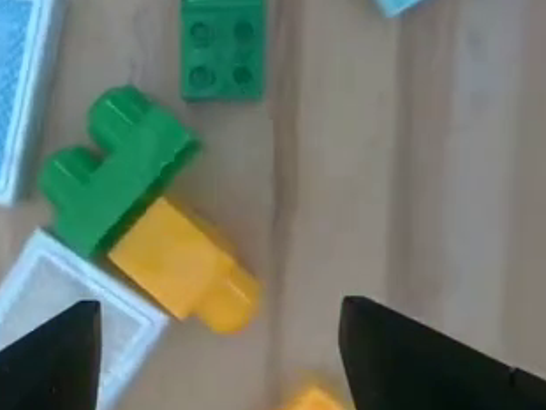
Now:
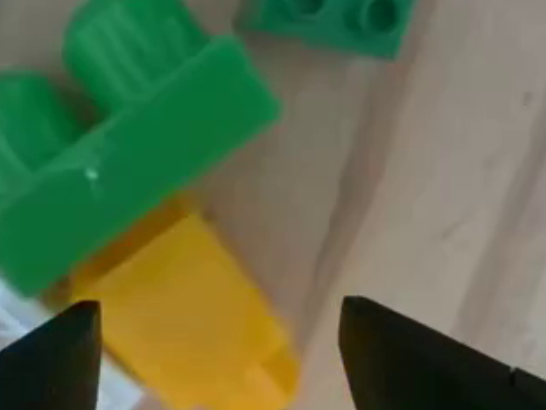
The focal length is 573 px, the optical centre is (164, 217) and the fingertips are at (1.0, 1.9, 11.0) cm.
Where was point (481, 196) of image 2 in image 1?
[374, 162]
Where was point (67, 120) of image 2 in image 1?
[94, 164]
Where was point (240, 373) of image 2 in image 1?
[216, 290]
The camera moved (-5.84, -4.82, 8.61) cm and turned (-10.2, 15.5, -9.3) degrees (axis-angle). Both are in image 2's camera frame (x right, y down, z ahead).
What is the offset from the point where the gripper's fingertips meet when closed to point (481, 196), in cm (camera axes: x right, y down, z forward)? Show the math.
Same point in image 1: (374, 162)
Lens distortion: small
Corrected for the turn = (374, 162) rotated by (10.2, -15.5, 9.3) degrees = (228, 84)
Shift in x = 228 − 481 = -253 px
Pixels from centre = 228 − 164 = 64 px
Depth = (focal length × move right − pixels from centre × move ahead) ÷ shift = (573 × (-5.84) − 64 × 8.61) ÷ (-253) = (-3346.32 − 551.04) ÷ (-253) = -3897.36 ÷ (-253) = 15.4 cm
Right of the camera = (x − centre x) × depth ÷ focal length = (481 − 164) × 15.4 ÷ 573 = 8.5 cm
Down from the camera = (y − centre y) × depth ÷ focal length = (196 − 217) × 15.4 ÷ 573 = -0.6 cm
From the fingertips = (right, down, depth) − fingertips = (8.5, -0.6, 15.4) − (1.0, 1.9, 11.0) = (7.5, -2.5, 4.4) cm
Is that point where the fingertips would close? no
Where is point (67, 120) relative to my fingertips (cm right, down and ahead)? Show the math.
Same point in image 1: (94, 164)
Lens distortion: small
Corrected for the turn = (94, 164) rotated by (10.2, -15.5, 9.3) degrees = (-59, 25)
Shift in x = -59 − 67 = -126 px
Pixels from centre = -59 − 164 = -223 px
Depth = (focal length × move right − pixels from centre × move ahead) ÷ shift = (573 × (-5.84) − (-223) × 8.61) ÷ (-126) = (-3346.32 − (-1920.03)) ÷ (-126) = -1426.29 ÷ (-126) = 11.3 cm
Right of the camera = (x − centre x) × depth ÷ focal length = (67 − 164) × 11.3 ÷ 573 = -1.9 cm
Down from the camera = (y − centre y) × depth ÷ focal length = (120 − 217) × 11.3 ÷ 573 = -1.9 cm
From the fingertips = (right, down, depth) − fingertips = (-1.9, -1.9, 11.3) − (1.0, 1.9, 11.0) = (-2.9, -3.8, 0.3) cm
Is that point where the fingertips would close? no
